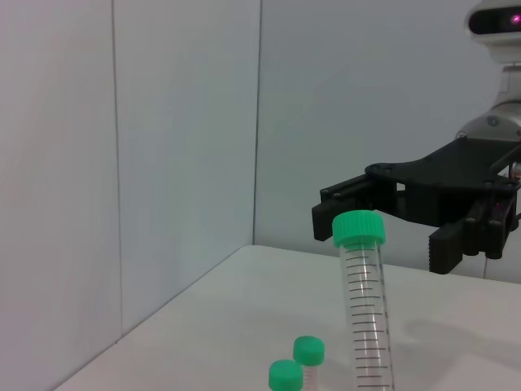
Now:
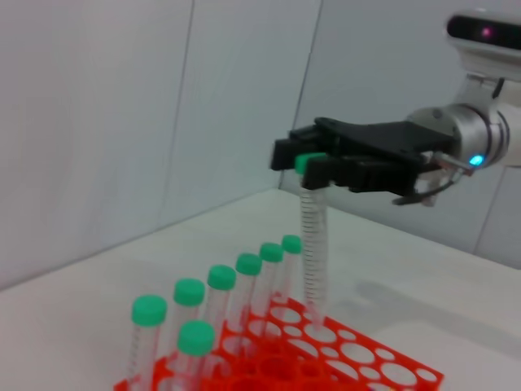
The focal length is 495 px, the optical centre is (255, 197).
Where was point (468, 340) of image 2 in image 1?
out of view
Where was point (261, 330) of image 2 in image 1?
out of view
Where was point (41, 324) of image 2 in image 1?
out of view
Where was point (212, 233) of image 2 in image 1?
[190, 323]
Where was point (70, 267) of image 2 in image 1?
out of view
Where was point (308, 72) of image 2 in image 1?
[262, 110]
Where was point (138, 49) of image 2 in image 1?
[55, 121]
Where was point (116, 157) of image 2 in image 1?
[49, 264]
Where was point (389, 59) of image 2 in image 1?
[348, 83]
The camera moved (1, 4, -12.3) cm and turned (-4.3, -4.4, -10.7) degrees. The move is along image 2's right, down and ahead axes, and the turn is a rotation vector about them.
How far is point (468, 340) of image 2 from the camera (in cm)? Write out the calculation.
Match in image 1: out of view, so can't triangulate
Depth ≈ 59.4 cm
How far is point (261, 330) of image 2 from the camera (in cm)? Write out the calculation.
Match in image 1: out of view, so can't triangulate
Depth ≈ 43.3 cm
